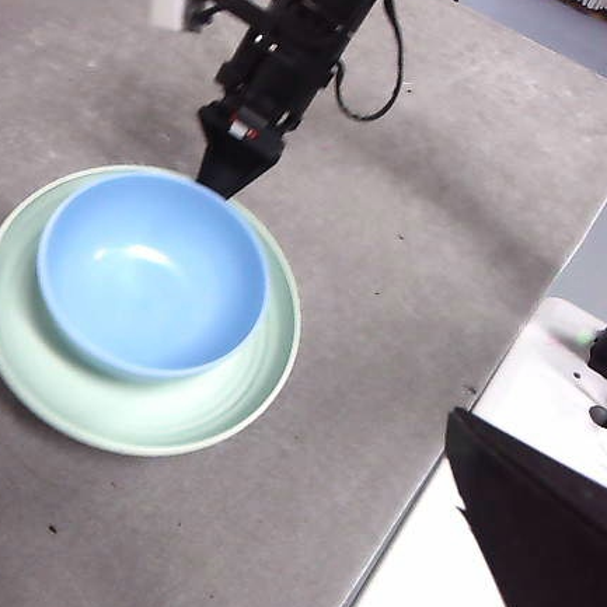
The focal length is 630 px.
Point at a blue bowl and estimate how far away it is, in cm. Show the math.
Location: (152, 265)
Endpoints: (105, 179), (200, 370)
Apparent size = √((200 − 105)² + (370 − 179)²) = 213 px
Physical size ≈ 14.5 cm
Distance from the camera = focal length × physical size ÷ apparent size = 630 × 14.5 ÷ 213 = 42.9 cm
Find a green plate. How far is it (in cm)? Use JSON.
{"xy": [114, 415], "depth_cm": 39.6}
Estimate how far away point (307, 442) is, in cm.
43.7
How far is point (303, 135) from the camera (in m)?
0.675
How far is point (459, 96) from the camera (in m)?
0.782
